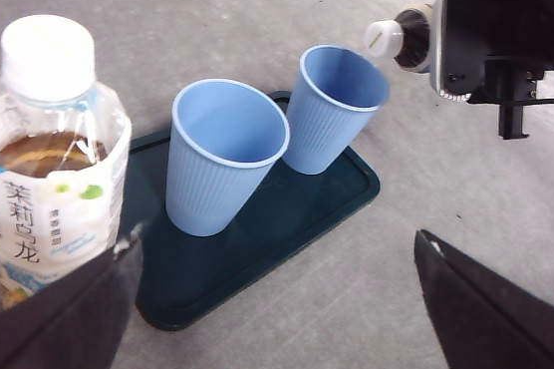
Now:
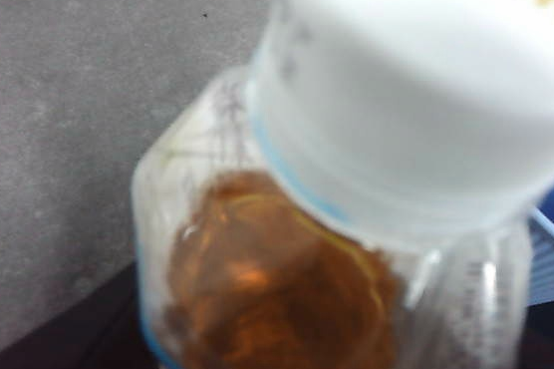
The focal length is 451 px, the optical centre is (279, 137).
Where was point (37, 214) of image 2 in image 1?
out of view
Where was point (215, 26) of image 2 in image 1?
hidden
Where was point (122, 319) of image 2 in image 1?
on the gripper
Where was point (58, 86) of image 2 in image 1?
out of view
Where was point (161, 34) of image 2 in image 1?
out of view
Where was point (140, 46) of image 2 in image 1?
out of view
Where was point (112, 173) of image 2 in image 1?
out of view
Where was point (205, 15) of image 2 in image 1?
hidden
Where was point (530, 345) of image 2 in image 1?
on the gripper
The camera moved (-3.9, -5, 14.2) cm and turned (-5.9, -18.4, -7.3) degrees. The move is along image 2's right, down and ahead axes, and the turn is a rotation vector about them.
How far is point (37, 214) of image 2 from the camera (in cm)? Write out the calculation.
In image 1: out of view, so can't triangulate
Depth by eye ≈ 23.2 cm
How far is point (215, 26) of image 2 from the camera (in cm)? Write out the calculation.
In image 1: hidden, so can't triangulate
Depth by eye ≈ 32.4 cm
